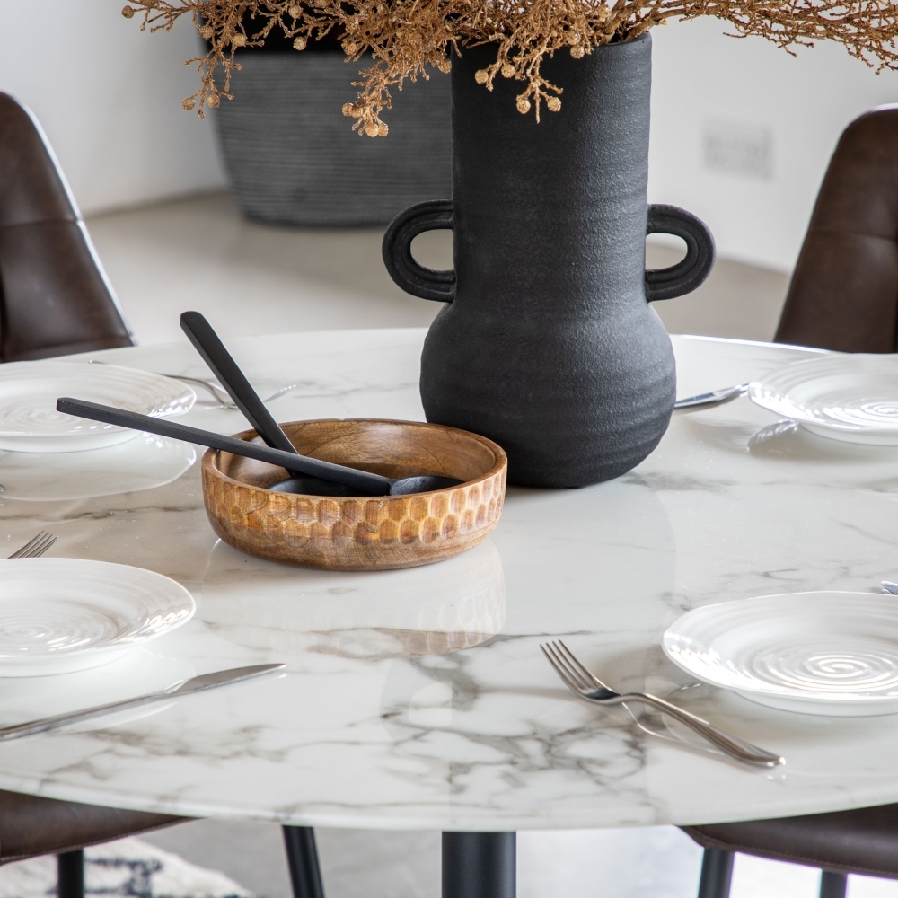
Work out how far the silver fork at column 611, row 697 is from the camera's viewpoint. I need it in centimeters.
Approximately 125.0 cm.
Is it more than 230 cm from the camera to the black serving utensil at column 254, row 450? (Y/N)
N
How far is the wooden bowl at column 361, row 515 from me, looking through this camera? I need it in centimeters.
I'd estimate 139.1 cm.
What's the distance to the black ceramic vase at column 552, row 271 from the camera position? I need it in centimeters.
About 152.0 cm.
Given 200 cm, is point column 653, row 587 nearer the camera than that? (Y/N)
Y
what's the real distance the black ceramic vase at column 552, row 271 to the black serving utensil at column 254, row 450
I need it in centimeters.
~27.7 cm
